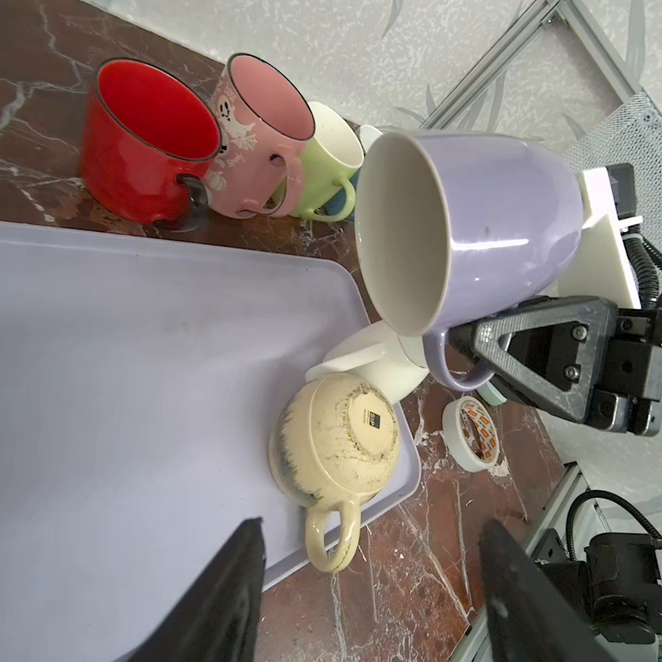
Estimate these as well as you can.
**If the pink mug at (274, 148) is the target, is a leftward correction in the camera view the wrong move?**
No

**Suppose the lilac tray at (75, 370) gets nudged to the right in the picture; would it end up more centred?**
Yes

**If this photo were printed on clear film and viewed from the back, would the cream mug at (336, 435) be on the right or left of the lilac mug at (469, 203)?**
Right

